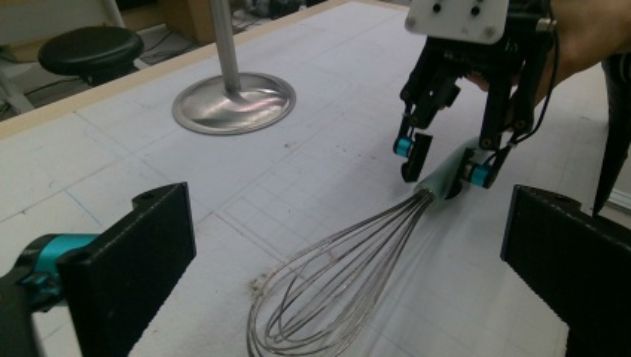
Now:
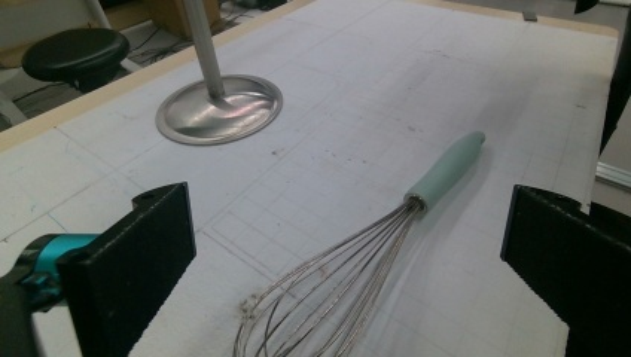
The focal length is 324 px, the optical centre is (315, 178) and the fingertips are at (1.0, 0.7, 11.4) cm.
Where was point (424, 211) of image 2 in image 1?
[432, 204]
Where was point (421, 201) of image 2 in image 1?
[431, 194]
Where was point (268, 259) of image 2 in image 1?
[278, 242]
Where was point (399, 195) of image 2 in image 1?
[408, 189]
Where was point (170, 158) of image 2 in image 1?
[185, 145]
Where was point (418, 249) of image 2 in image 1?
[426, 239]
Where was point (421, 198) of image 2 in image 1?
[431, 191]
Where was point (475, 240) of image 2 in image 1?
[481, 234]
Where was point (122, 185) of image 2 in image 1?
[138, 167]
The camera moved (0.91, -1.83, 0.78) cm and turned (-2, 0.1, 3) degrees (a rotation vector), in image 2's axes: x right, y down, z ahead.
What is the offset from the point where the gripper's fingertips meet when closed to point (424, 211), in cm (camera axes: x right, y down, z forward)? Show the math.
Same point in image 1: (432, 204)
Lens distortion: small
Without the rotation = (432, 204) rotated by (2, -0.1, -3) degrees = (432, 187)
Parallax in y = 187 - 211 = -24 px
Pixels from centre = 187 - 178 = 9 px
Depth = (focal length * move down - pixels from centre * move ahead) / parallax = (324 * (-1.83) - 9 * 0.78) / (-24) = (-592.92 - 7.02) / (-24) = -599.94 / (-24) = 25.0 cm
Right of the camera = (x - centre x) * depth / focal length = (424 - 315) * 25.0 / 324 = 8.4 cm
Down from the camera = (y - centre y) * depth / focal length = (211 - 178) * 25.0 / 324 = 2.5 cm
From the fingertips = (right, down, depth) - fingertips = (8.4, 2.5, 25.0) - (1.0, 0.7, 11.4) = (7.4, 1.8, 13.6) cm
Between the fingers? no
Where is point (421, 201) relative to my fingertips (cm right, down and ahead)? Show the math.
Same point in image 1: (431, 194)
Lens distortion: small
Without the rotation = (431, 194) rotated by (2, -0.1, -3) degrees = (431, 177)
Parallax in y = 177 - 201 = -24 px
Pixels from centre = 177 - 178 = -1 px
Depth = (focal length * move down - pixels from centre * move ahead) / parallax = (324 * (-1.83) - (-1) * 0.78) / (-24) = (-592.92 - (-0.78)) / (-24) = -592.14 / (-24) = 24.7 cm
Right of the camera = (x - centre x) * depth / focal length = (421 - 315) * 24.7 / 324 = 8.1 cm
Down from the camera = (y - centre y) * depth / focal length = (201 - 178) * 24.7 / 324 = 1.8 cm
From the fingertips = (right, down, depth) - fingertips = (8.1, 1.8, 24.7) - (1.0, 0.7, 11.4) = (7.1, 1.1, 13.3) cm
Between the fingers? no
